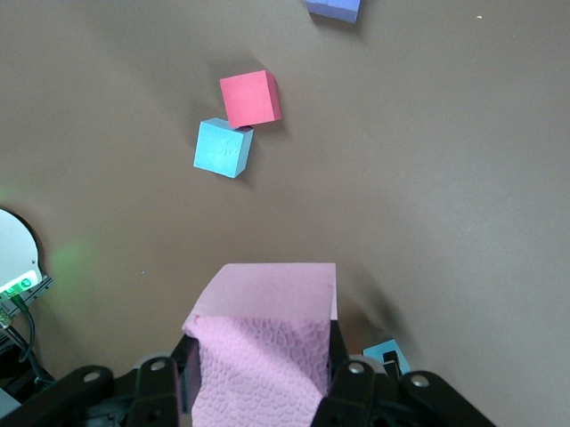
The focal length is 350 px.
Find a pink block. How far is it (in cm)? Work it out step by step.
Location: (260, 319)
Edge pixels: (199, 345), (328, 345)
Size in pixels = 328 − 199 = 129 px
Actual size ≈ 5.2 cm
Distance = focal length × actual size / size in pixels = 350 × 5.2 / 129 = 14.1 cm
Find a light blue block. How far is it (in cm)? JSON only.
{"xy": [223, 147], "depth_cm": 45.2}
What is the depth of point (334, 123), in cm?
48.1
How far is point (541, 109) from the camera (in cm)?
44.3
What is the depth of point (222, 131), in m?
0.444
